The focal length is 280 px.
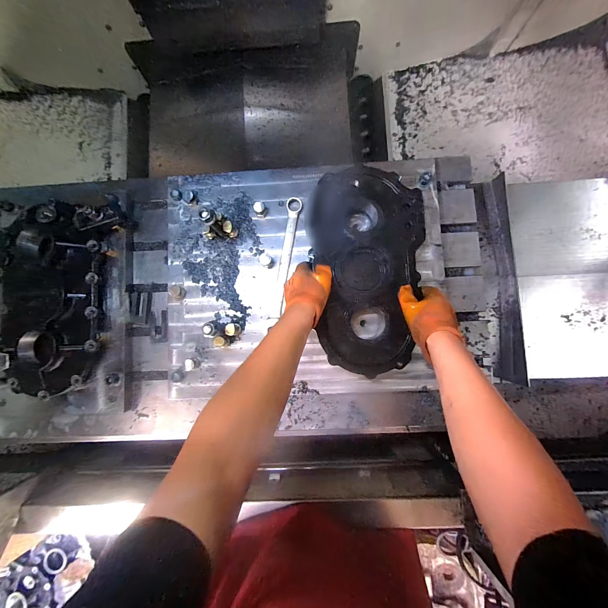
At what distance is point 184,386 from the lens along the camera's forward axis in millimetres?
592

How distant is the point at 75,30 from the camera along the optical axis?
1.040 metres

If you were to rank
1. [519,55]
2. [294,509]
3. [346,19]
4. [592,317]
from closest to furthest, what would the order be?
[294,509] < [592,317] < [346,19] < [519,55]

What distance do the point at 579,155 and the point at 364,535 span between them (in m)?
1.435

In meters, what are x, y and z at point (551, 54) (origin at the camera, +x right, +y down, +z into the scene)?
(0.958, -0.968, 1.113)

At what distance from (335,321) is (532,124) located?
122.5 cm

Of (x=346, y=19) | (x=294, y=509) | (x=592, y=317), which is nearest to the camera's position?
(x=294, y=509)

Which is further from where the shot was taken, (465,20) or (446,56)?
(446,56)

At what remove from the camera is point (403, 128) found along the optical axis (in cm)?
121.3

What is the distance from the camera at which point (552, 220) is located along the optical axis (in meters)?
0.823

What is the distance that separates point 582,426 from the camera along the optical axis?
96.7cm

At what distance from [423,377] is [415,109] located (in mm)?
1187

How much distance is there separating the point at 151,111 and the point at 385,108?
0.967 metres

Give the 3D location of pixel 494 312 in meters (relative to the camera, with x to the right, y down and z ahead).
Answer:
(0.483, 0.022, 0.718)

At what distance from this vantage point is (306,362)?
0.591 metres

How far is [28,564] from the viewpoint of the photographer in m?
1.128

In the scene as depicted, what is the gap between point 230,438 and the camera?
323mm

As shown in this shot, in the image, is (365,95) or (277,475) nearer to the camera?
(277,475)

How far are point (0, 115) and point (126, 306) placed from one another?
1295 mm

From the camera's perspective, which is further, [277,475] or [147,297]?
[277,475]

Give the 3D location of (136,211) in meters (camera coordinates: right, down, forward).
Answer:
(-0.394, -0.216, 0.648)

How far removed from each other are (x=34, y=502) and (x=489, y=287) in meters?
1.331

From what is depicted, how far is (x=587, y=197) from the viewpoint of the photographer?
2.601 feet
